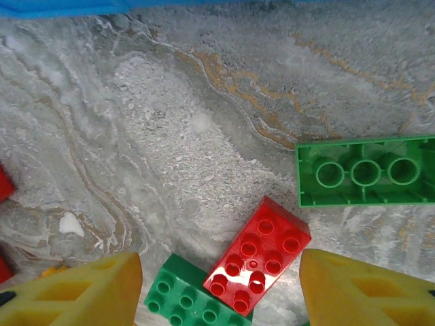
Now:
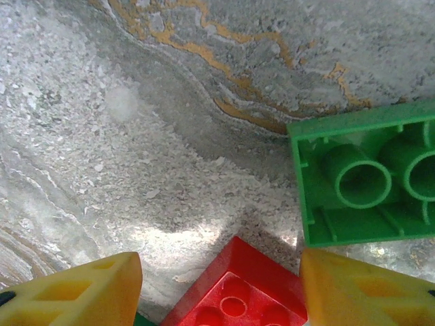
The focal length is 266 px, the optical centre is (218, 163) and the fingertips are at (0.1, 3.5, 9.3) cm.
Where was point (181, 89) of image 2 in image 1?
[236, 118]
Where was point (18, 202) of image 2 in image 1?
[120, 176]
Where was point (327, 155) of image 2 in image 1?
[315, 161]
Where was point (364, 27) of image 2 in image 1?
[339, 97]
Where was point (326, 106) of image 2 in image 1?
[317, 135]
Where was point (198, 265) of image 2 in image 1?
[230, 229]
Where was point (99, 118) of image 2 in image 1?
[185, 129]
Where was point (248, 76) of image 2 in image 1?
[275, 115]
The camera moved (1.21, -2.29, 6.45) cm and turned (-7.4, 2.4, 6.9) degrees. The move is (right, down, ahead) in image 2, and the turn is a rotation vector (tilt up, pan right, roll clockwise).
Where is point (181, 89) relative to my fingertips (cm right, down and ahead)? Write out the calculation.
Match in image 1: (236, 118)
Lens distortion: small
Without the rotation = (236, 118) rotated by (7.4, -2.4, -6.9) degrees = (217, 81)
Parallax in x = 217 - 181 = 36 px
Pixels from centre = 217 - 218 = -1 px
Depth = (focal length * move right - pixels from centre * move ahead) / parallax = (266 * 1.21 - (-1) * 6.45) / 36 = (321.86 - (-6.45)) / 36 = 328.31 / 36 = 9.1 cm
Right of the camera = (x - centre x) * depth / focal length = (181 - 218) * 9.1 / 266 = -1.3 cm
Down from the camera = (y - centre y) * depth / focal length = (89 - 163) * 9.1 / 266 = -2.5 cm
From the fingertips = (right, down, depth) - fingertips = (-1.3, -2.5, 9.1) - (0.1, 3.5, 9.3) = (-1.4, -6.0, -0.2) cm
Would closing now pinch that exact spot? no
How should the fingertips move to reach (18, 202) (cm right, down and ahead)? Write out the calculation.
Match in image 1: (120, 176)
Lens distortion: small
Without the rotation = (120, 176) rotated by (7.4, -2.4, -6.9) degrees = (107, 154)
Parallax in x = 107 - 18 = 89 px
Pixels from centre = 107 - 218 = -111 px
Depth = (focal length * move right - pixels from centre * move ahead) / parallax = (266 * 1.21 - (-111) * 6.45) / 89 = (321.86 - (-715.95)) / 89 = 1037.81 / 89 = 11.7 cm
Right of the camera = (x - centre x) * depth / focal length = (18 - 218) * 11.7 / 266 = -8.8 cm
Down from the camera = (y - centre y) * depth / focal length = (202 - 163) * 11.7 / 266 = 1.7 cm
From the fingertips = (right, down, depth) - fingertips = (-8.8, 1.7, 11.7) - (0.1, 3.5, 9.3) = (-8.9, -1.8, 2.4) cm
Would closing now pinch that exact spot? no
